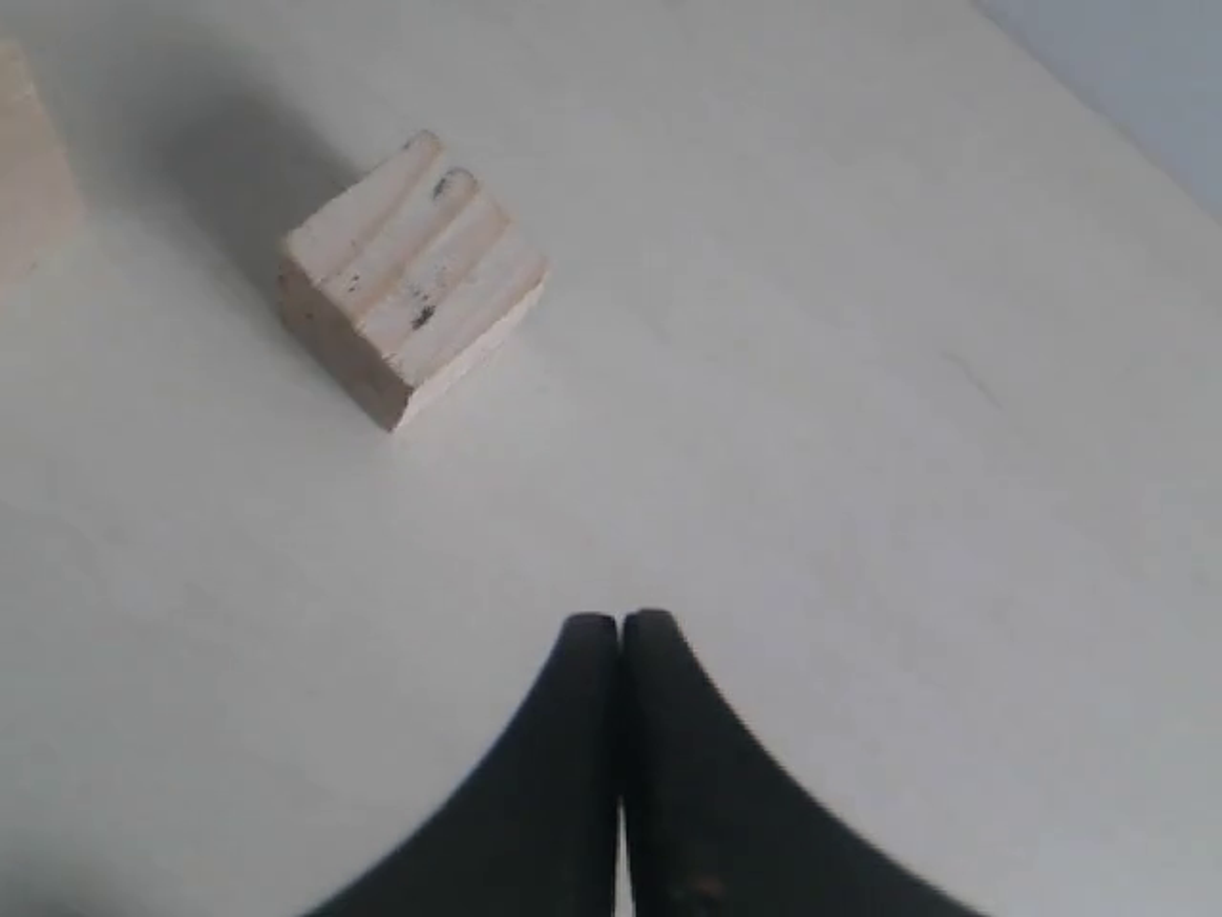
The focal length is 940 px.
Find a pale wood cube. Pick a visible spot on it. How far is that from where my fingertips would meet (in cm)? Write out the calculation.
Where the fingertips would meet: pixel (620, 686), depth ≈ 12.0 cm
Pale wood cube: pixel (409, 276), depth ≈ 23.1 cm
Forward = object depth - fingertip depth = 23.1 - 12.0 = 11.1 cm
Right of the fingertips ≈ -5.0 cm
Down from the fingertips ≈ -6.9 cm
Total distance = √(forward² + right² + down²) = √(11.1² + (-5.0)² + (-6.9)²) = 14.0 cm
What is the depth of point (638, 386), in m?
0.30
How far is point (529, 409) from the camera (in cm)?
28.5
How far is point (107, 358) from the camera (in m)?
0.25
